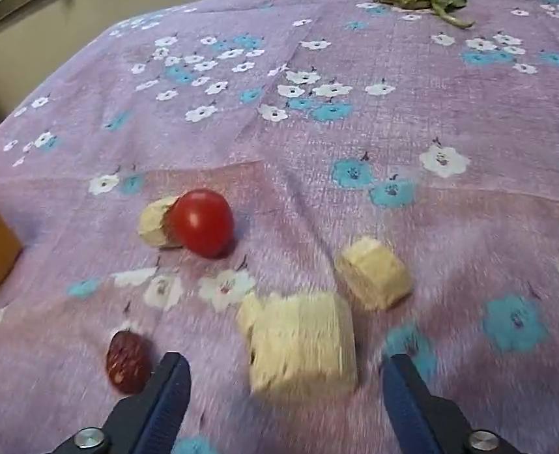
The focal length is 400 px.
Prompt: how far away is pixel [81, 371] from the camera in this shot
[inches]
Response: 6.3 inches

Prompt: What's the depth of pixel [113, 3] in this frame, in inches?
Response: 45.8 inches

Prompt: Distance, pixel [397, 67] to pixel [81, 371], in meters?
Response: 0.289 meters

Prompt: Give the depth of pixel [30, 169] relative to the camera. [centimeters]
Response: 31.3 centimeters

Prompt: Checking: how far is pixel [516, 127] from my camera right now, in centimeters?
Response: 21.0 centimeters

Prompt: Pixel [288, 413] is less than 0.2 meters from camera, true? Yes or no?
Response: yes

